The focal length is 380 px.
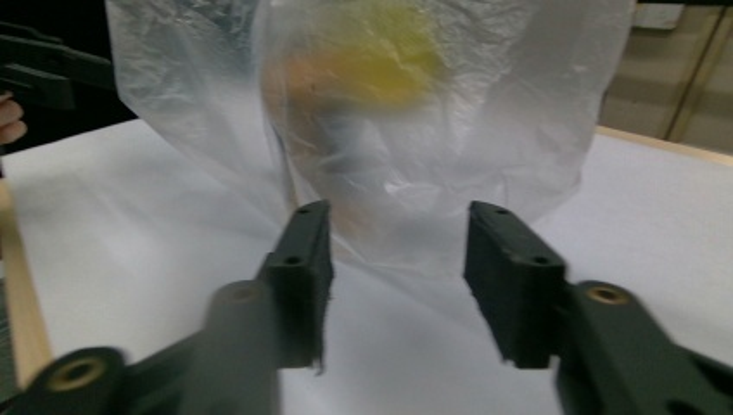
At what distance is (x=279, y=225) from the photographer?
1.025 feet

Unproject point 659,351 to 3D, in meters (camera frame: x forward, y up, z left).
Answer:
(0.052, -0.020, -0.041)

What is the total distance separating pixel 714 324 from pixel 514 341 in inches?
8.99

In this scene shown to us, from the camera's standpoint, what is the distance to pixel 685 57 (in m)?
1.194

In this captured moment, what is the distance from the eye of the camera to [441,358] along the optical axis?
8.22 inches

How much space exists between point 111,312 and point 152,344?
0.049 metres

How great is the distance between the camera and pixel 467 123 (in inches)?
5.70

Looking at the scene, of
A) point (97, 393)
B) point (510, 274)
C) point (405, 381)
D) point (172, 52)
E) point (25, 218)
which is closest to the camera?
point (97, 393)

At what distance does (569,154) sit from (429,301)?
127mm

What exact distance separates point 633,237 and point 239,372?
1.035 feet

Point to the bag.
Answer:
[389,111]

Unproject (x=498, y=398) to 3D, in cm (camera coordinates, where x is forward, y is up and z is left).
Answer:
(18.9, -9.7, -6.7)

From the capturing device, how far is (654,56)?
125.0 centimetres

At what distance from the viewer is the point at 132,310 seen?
0.820ft

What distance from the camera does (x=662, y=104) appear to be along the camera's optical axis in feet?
4.235

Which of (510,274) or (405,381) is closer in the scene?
(510,274)

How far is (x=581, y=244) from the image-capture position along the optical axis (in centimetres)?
27.7

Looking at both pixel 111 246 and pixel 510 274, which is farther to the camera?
pixel 111 246
